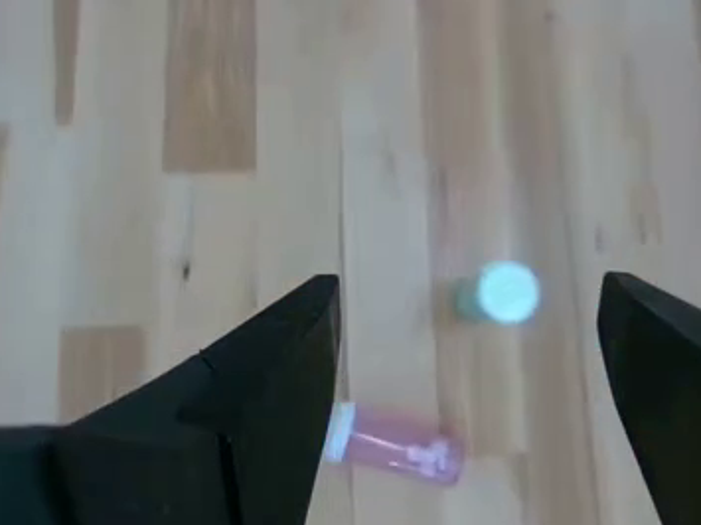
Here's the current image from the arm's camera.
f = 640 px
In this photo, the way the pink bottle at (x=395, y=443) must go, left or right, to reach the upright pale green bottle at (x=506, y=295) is right.
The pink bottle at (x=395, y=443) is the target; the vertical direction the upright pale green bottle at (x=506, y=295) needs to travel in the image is down.
